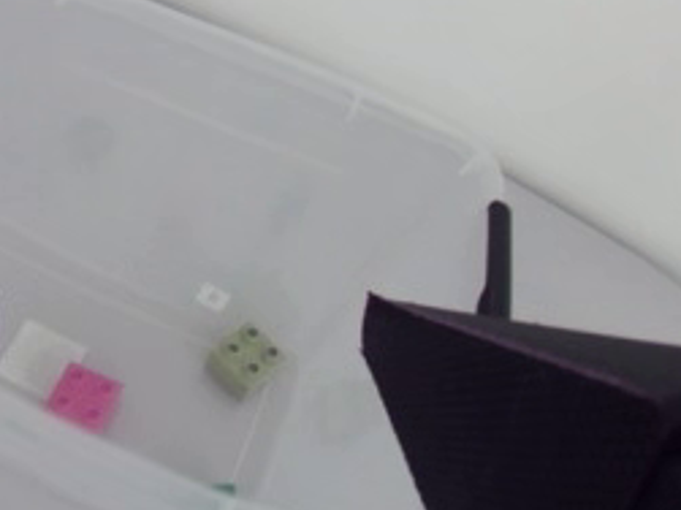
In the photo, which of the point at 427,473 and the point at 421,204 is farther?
the point at 421,204

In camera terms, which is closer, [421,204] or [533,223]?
[421,204]

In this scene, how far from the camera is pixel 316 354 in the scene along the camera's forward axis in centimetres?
35.6

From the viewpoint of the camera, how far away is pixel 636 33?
0.457 metres

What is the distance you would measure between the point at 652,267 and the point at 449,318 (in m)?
0.592

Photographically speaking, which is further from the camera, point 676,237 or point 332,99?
point 676,237

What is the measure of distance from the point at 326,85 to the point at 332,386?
6.20 inches

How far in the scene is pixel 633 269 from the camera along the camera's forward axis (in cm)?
57.1

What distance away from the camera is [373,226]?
304mm

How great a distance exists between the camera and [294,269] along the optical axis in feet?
1.089

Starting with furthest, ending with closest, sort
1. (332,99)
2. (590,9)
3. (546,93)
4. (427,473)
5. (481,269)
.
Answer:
(546,93) → (590,9) → (332,99) → (481,269) → (427,473)

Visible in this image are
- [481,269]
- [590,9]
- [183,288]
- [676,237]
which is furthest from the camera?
[676,237]

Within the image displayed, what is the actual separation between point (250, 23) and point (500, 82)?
0.240 m

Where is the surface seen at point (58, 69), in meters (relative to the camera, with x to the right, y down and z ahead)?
(-0.133, -0.088, 0.262)

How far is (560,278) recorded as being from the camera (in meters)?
0.520

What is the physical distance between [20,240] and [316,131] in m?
0.203

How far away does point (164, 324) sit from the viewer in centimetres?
35.5

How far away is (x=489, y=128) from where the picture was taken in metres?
0.560

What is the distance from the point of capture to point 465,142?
0.271 m

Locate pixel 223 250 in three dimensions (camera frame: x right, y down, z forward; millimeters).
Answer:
(-63, -2, 330)

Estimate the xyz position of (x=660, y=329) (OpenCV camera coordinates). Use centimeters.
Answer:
(31.0, 8.1, 53.4)

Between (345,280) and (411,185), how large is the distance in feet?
0.231

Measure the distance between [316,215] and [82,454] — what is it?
192mm
